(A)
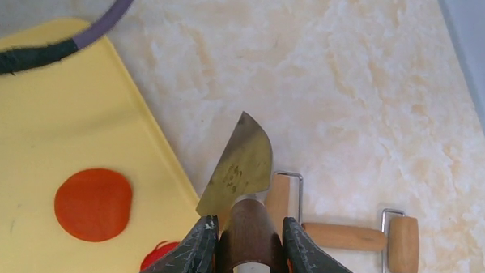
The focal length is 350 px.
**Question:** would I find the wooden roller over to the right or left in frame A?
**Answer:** Right.

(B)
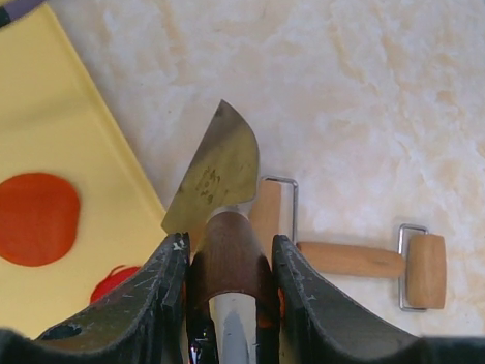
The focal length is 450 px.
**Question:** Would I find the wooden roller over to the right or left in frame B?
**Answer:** Right.

